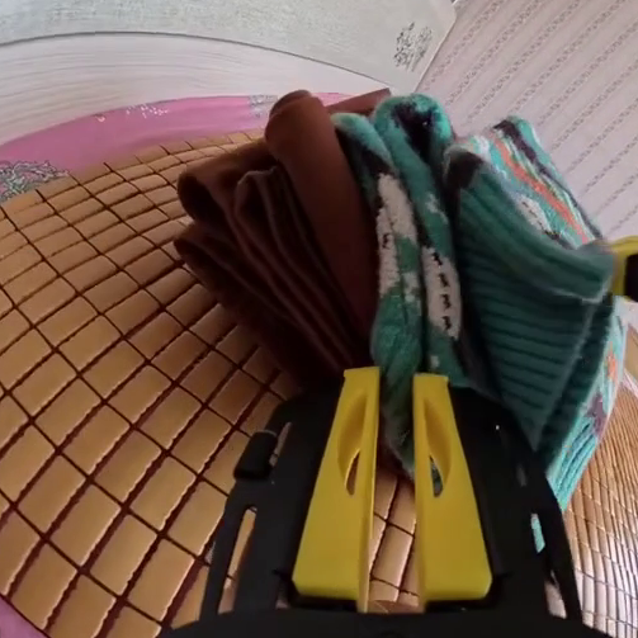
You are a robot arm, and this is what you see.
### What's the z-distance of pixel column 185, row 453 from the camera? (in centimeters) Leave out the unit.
19.5

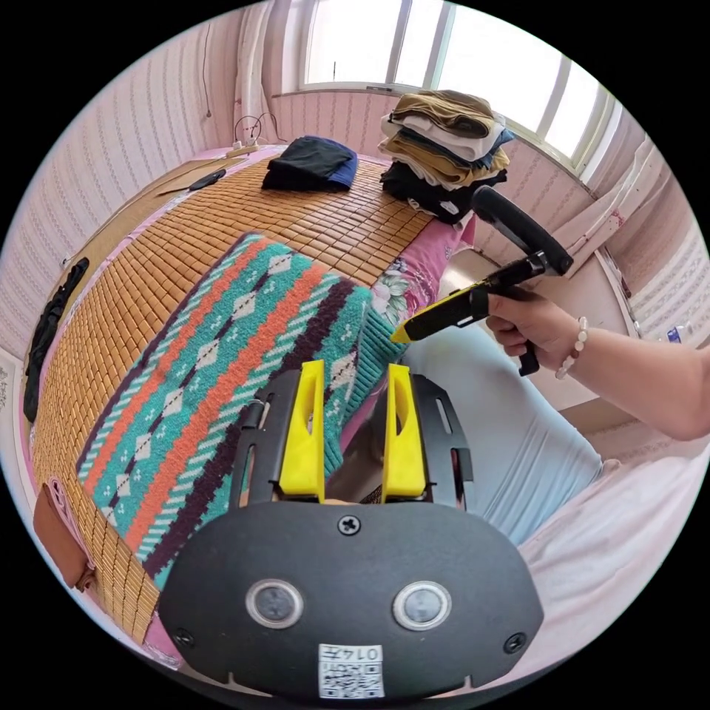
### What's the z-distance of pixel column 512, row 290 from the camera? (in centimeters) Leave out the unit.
15.2

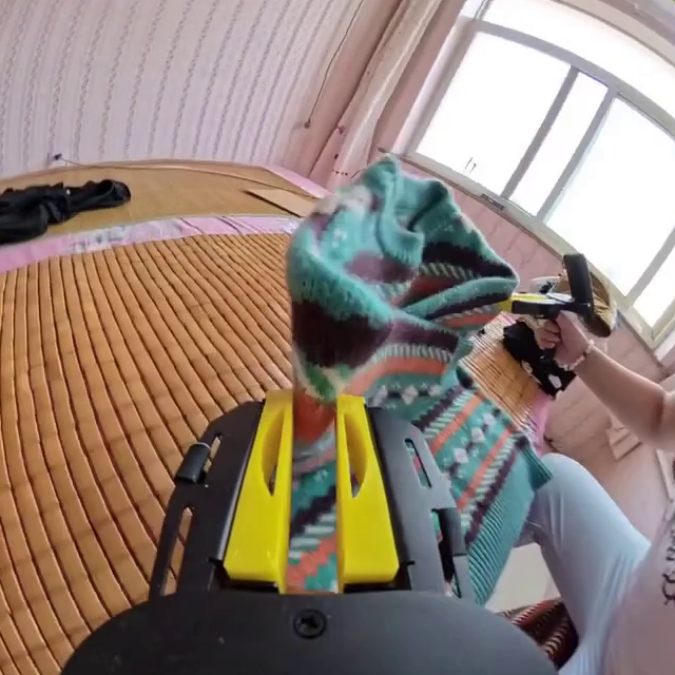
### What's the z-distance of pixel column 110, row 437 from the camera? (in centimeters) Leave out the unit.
25.3

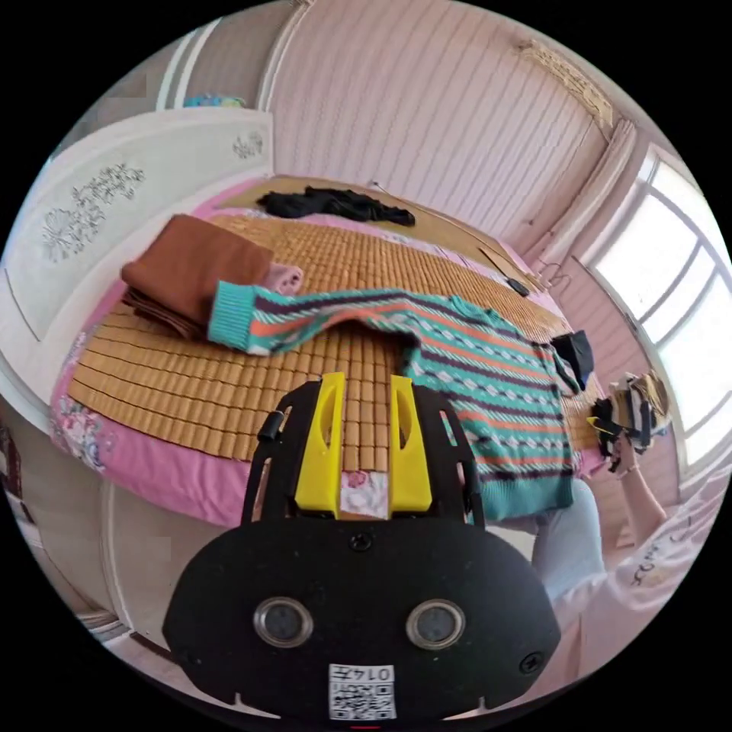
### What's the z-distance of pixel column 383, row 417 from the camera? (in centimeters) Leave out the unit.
36.7

